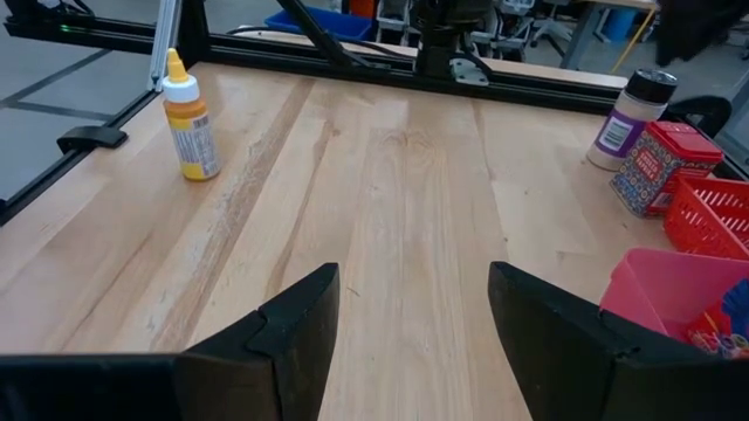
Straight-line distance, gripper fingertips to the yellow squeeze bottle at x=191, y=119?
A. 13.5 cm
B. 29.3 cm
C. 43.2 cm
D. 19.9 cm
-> B
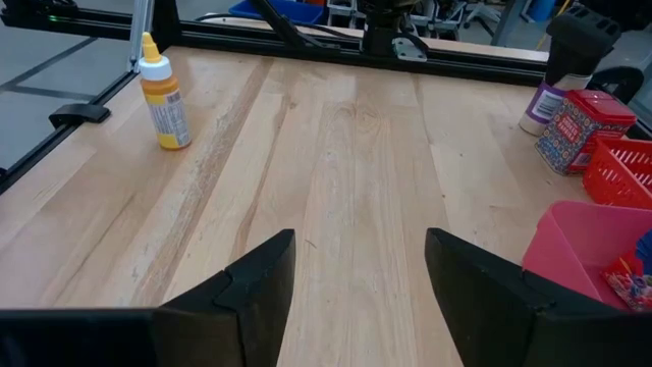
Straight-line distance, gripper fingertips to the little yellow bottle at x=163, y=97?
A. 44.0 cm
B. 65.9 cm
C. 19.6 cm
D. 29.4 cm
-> D
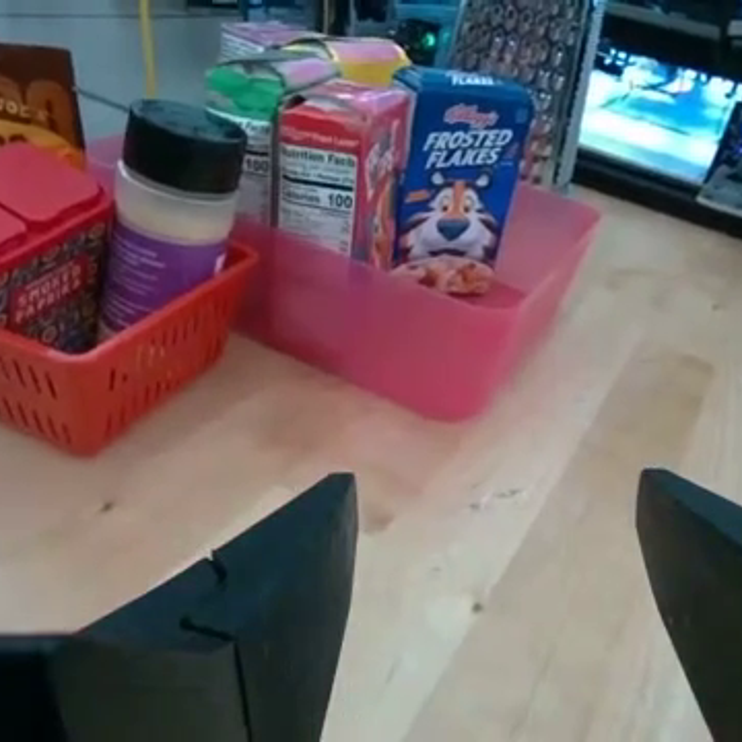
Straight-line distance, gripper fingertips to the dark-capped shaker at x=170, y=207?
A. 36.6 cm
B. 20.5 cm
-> B
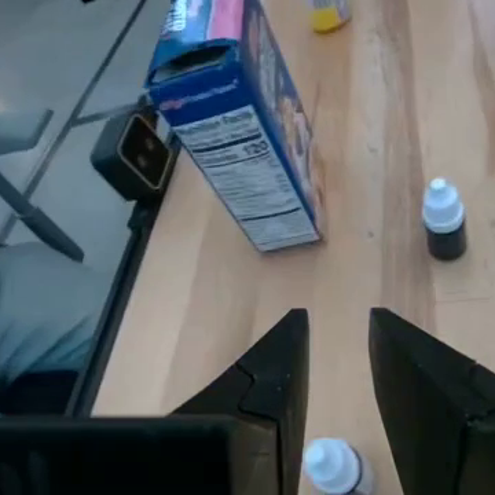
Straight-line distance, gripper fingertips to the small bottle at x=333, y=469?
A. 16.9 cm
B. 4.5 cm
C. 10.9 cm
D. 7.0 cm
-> D
